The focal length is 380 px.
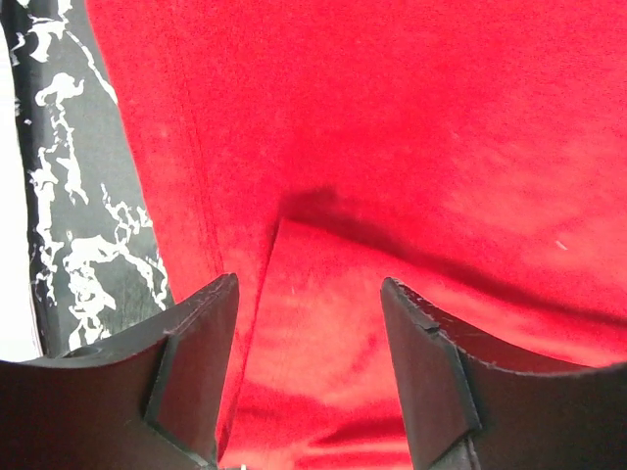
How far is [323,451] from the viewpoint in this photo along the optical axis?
223 mm

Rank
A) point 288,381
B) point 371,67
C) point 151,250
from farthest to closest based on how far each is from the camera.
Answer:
point 288,381 > point 151,250 > point 371,67

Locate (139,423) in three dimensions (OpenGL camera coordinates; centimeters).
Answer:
(-3.1, -3.3, -6.7)

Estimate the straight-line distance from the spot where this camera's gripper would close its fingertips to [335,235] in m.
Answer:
0.036

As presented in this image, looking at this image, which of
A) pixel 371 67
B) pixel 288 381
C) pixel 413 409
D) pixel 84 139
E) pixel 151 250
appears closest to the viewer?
pixel 413 409

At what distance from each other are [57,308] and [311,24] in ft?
0.658

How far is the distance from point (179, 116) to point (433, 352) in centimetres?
13.6

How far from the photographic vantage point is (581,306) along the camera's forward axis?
18.1 cm

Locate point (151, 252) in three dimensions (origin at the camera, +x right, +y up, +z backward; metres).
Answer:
(-0.082, -0.007, -0.192)

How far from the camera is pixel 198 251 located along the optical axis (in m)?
0.188

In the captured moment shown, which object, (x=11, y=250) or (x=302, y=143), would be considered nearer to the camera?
(x=302, y=143)

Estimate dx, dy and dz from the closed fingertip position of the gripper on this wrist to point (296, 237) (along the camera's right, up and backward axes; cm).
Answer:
(-0.7, 2.0, -2.8)

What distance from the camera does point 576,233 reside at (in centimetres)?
16.7

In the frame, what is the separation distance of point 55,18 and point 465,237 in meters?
0.193

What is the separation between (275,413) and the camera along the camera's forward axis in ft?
0.726

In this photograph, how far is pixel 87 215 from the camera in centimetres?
18.6

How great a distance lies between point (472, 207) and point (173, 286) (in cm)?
15.1

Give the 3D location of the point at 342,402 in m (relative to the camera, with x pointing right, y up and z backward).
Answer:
(0.016, -0.093, -0.215)

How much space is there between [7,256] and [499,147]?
0.798ft

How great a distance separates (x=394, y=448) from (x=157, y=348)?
0.603 ft

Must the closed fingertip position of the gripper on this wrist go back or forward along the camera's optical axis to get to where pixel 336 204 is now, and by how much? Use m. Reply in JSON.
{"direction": "forward", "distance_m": 0.020}

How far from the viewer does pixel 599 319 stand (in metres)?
0.181

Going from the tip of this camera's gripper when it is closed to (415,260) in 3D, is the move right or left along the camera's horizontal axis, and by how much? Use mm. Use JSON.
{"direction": "right", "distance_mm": 49}

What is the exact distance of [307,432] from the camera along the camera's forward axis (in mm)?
220

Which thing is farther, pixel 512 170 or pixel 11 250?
pixel 11 250

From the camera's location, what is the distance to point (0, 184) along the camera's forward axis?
17.8cm

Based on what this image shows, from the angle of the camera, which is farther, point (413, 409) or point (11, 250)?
point (11, 250)
